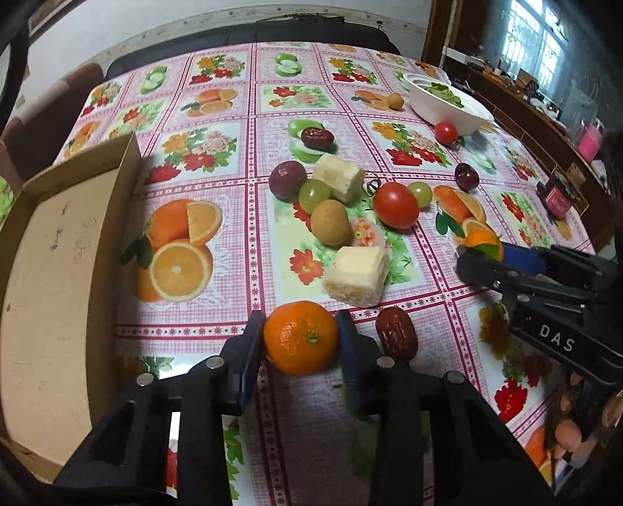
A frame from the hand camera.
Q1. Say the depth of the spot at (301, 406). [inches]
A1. ~4.1 in

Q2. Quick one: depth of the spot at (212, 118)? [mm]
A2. ~248 mm

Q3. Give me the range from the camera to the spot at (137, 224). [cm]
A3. ~16.2 cm

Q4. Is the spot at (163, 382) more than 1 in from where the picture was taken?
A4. yes

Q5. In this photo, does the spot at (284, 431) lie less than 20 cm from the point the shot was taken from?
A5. yes

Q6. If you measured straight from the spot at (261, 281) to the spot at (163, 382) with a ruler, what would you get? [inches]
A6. ~3.3 in

